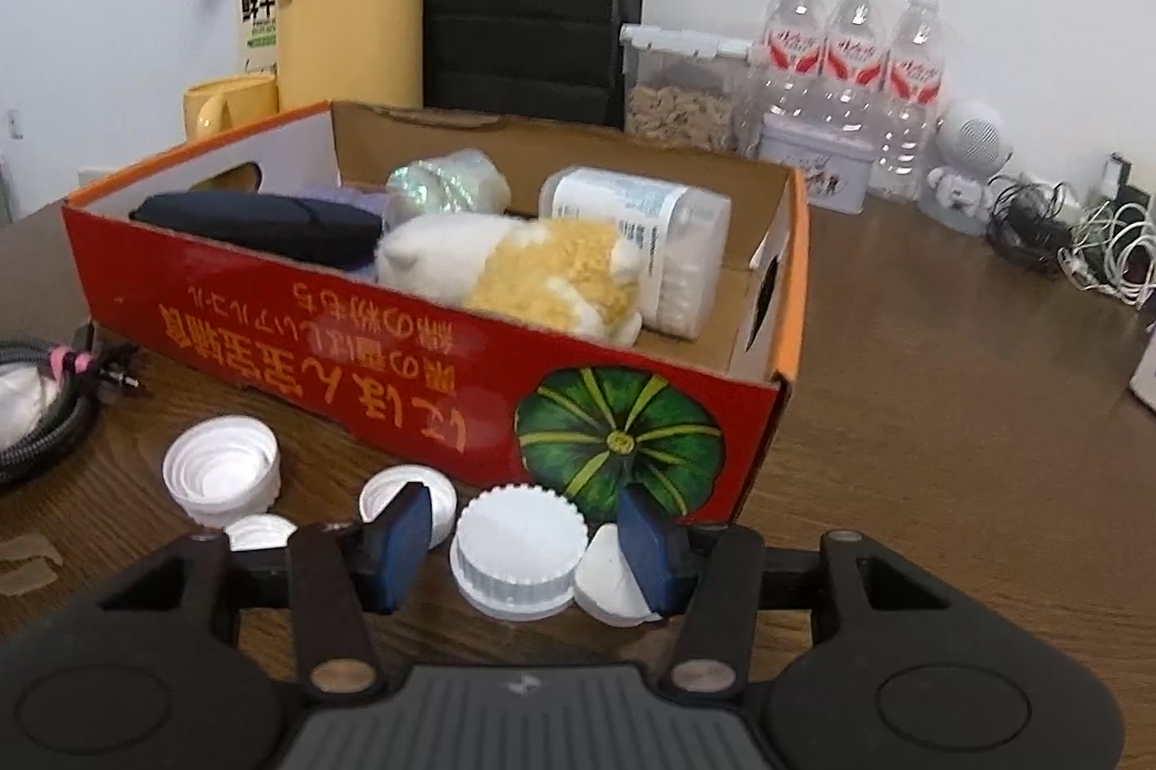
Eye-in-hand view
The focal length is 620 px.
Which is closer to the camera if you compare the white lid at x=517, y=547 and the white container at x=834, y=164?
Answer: The white lid.
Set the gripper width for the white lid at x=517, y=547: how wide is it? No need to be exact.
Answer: 3 centimetres.
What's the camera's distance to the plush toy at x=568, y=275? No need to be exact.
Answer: 22 centimetres.
